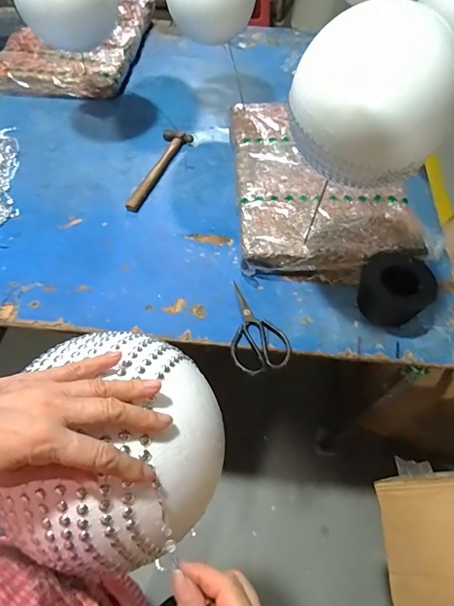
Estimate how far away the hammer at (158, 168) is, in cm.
87.8
